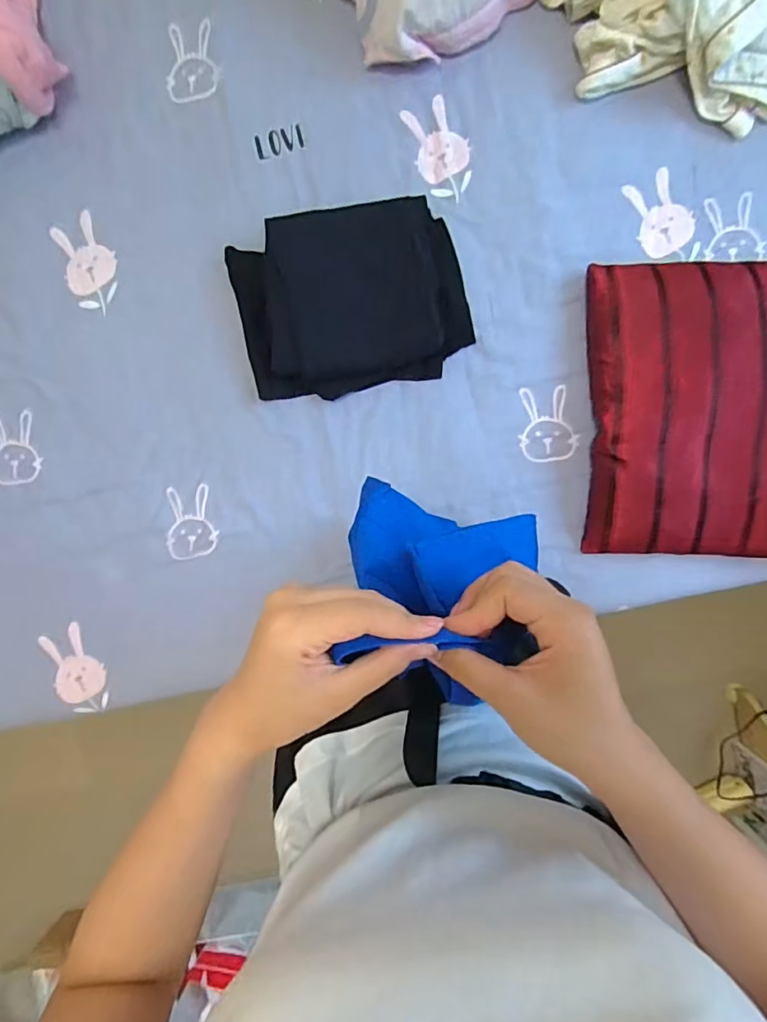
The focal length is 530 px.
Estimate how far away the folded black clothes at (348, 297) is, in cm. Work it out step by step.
Edges: (240, 322), (461, 276)
Actual span ~ 34.0 cm
Span in pixels = sqrt((461 - 240)**2 + (322 - 276)**2) = 226 px
Distance from the camera = focal length * actual span / span in pixels = 530 * 34.0 / 226 = 79.7 cm
